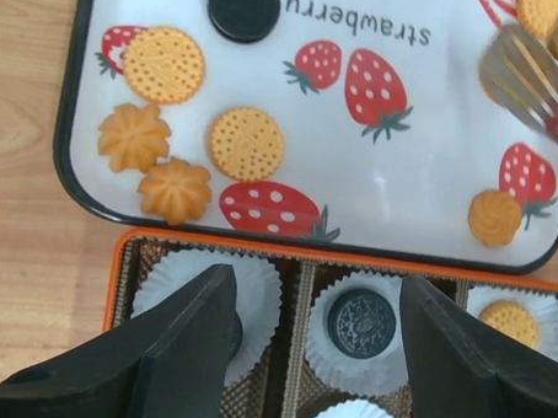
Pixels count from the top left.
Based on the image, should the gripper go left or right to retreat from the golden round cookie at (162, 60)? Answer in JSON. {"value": "right"}
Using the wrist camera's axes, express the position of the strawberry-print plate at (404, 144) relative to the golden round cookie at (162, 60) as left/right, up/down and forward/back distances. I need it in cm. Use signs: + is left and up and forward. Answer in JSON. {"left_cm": -15.7, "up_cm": -4.4, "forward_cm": 5.4}
